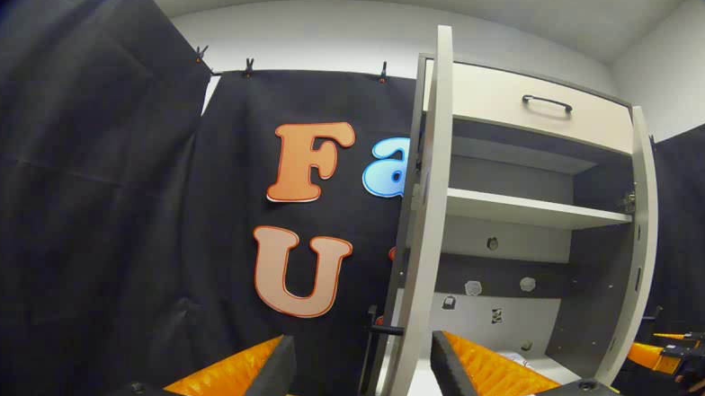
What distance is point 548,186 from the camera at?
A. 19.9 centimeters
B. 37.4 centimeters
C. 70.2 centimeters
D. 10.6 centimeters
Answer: C
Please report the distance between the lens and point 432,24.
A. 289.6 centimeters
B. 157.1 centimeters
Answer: B
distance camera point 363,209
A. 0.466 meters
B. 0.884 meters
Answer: B
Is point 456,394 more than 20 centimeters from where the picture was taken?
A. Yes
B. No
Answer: B
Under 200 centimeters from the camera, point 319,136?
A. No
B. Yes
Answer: B
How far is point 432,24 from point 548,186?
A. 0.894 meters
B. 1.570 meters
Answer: B
